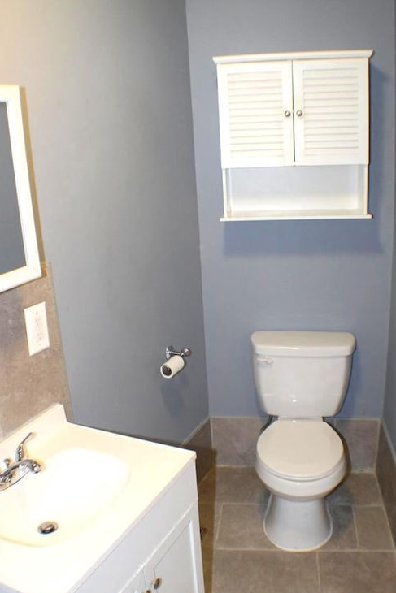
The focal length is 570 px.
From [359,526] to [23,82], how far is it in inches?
89.0

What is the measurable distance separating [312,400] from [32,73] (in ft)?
5.87

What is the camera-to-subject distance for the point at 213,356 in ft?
9.65

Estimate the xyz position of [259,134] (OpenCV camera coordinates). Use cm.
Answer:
(26, -67, 244)

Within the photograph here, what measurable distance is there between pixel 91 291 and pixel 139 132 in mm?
673

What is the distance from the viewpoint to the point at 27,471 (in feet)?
5.29

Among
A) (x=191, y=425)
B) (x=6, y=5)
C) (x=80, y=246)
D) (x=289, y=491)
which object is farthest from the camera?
(x=191, y=425)

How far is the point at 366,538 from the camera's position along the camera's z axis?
8.22 feet

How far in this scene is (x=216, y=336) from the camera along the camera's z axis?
2906 mm

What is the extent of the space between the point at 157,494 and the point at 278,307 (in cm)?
146

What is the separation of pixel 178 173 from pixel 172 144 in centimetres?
13

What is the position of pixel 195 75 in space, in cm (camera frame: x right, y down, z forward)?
(-1, -97, 260)

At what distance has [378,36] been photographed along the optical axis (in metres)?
2.45

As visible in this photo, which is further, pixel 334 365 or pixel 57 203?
pixel 334 365

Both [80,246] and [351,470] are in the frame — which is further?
[351,470]

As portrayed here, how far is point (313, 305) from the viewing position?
277 centimetres

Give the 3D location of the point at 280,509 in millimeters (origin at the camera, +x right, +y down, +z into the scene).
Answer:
(366, 941, 2489)

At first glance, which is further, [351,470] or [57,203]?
[351,470]

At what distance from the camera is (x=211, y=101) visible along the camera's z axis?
262 cm

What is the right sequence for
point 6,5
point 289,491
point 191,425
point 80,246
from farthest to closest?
point 191,425
point 289,491
point 80,246
point 6,5

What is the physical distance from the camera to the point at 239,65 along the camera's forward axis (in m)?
2.37

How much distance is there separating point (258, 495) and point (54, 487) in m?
1.42

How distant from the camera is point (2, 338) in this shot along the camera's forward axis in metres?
1.64
